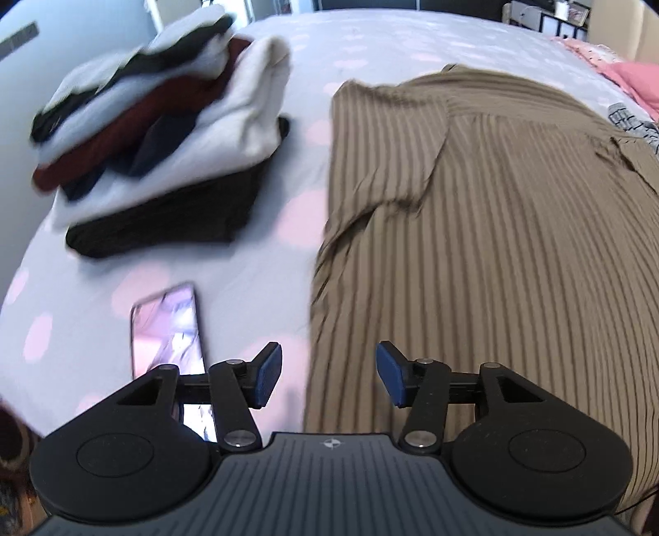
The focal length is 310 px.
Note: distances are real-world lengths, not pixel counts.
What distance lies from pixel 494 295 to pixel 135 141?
0.29 m

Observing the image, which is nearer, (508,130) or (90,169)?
(90,169)

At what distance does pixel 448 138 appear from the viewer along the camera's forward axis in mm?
309

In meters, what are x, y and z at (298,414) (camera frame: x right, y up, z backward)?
(-0.022, -0.094, -0.191)

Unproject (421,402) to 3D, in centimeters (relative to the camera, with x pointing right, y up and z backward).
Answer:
(2.4, -3.4, -7.5)

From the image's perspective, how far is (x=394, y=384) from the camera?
0.343 feet

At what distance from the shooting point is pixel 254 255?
26.4 centimetres

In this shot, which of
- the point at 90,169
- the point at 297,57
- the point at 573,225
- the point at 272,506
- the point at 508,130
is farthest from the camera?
the point at 297,57

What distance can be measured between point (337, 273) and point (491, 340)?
126 millimetres

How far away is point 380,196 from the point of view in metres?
0.26

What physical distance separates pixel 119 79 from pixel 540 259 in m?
0.36

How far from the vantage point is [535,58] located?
1.988 ft

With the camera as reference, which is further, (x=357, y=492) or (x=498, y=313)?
(x=498, y=313)

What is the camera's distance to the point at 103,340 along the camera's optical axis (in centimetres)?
23.4

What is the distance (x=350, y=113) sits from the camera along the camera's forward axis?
1.139 ft

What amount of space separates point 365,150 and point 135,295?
277 mm

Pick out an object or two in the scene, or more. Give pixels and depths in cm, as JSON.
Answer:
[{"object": "ribbed brown garment", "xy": [494, 247], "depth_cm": 23.5}, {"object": "phone", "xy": [166, 330], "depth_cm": 21.9}, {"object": "bed", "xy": [370, 37], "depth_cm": 67.2}]

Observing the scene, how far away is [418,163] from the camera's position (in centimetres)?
28.2
